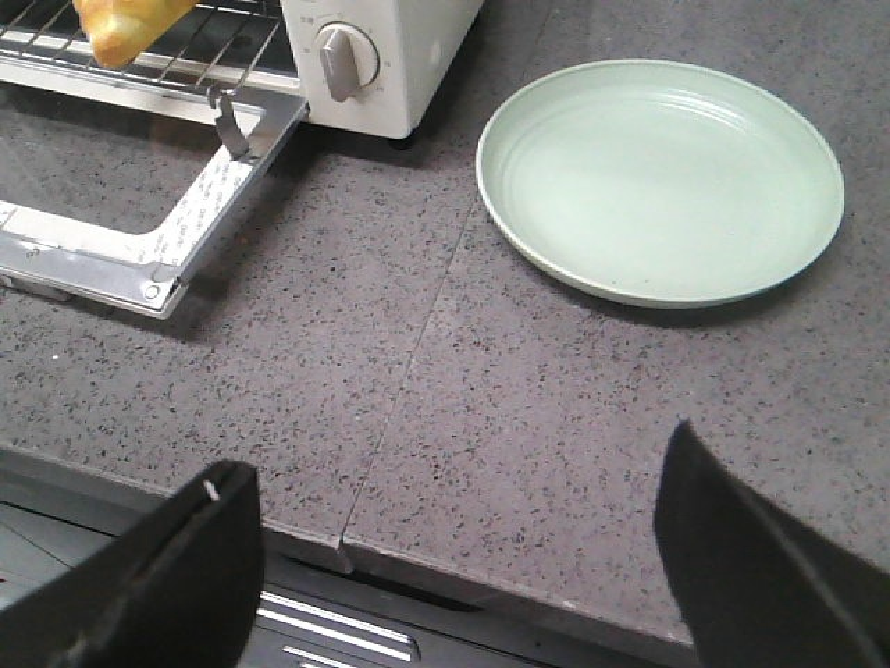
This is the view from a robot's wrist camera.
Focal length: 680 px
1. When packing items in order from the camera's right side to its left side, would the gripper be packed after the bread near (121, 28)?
No
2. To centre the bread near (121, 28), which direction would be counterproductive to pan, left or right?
Right
